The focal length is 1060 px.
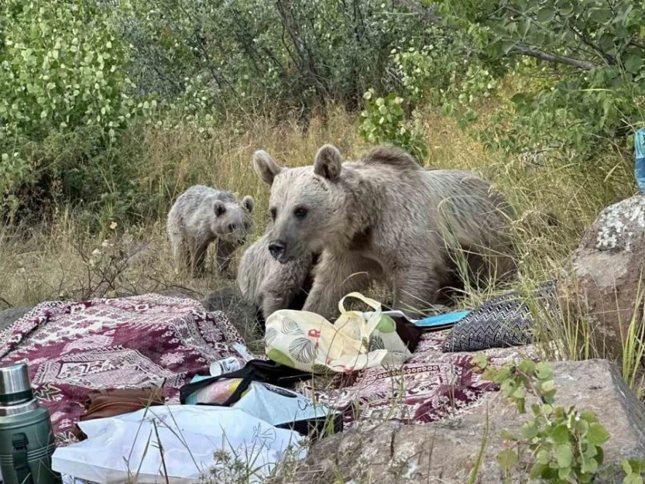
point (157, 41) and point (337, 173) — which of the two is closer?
point (337, 173)

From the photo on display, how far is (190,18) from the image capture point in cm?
1279

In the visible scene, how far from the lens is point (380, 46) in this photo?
12.5 m

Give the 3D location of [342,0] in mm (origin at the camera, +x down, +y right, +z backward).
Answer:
(-2932, 244, -12836)

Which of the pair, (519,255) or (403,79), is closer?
(519,255)

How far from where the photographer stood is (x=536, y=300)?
161 inches

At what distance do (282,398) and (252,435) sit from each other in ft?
1.28

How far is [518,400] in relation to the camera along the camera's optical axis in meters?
2.41

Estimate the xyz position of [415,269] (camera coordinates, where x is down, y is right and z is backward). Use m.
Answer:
(0.15, 0.51, -5.80)

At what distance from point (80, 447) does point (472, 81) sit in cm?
511

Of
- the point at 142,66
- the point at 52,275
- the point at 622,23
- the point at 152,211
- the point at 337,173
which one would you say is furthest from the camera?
the point at 142,66

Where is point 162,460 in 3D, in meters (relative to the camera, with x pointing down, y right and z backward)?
(0.60, -0.44, -2.89)

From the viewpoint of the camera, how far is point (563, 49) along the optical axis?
6.22 meters

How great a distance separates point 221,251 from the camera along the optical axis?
8.66 m

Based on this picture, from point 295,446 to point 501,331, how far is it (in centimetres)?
152

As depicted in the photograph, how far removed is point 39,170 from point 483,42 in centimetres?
572

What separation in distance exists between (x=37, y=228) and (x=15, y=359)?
4729 mm

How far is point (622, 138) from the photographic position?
17.4ft

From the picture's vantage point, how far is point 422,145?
333 inches

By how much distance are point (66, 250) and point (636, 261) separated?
5593mm

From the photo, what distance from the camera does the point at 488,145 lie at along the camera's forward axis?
19.8 feet

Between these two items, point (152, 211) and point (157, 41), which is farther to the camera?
point (157, 41)

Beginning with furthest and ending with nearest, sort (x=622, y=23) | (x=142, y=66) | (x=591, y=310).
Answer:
(x=142, y=66), (x=622, y=23), (x=591, y=310)
